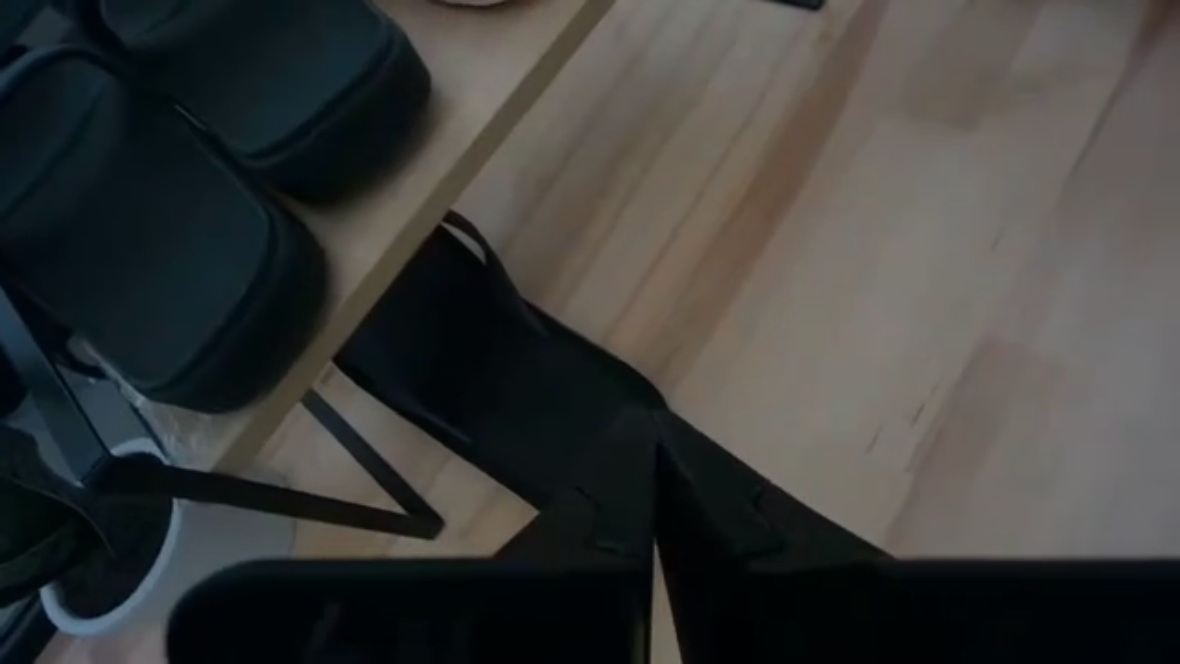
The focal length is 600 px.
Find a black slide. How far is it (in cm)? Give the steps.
Location: (153, 251)
Edges: (61, 321), (210, 138)
Size in pixels = √((210 - 61)² + (321 - 138)²) = 236 px
True size ≈ 8.4 cm
Distance = focal length · true size / size in pixels = 600 · 8.4 / 236 = 21.4 cm
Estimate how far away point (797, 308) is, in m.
0.304
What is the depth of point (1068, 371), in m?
0.254
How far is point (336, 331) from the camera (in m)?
0.209
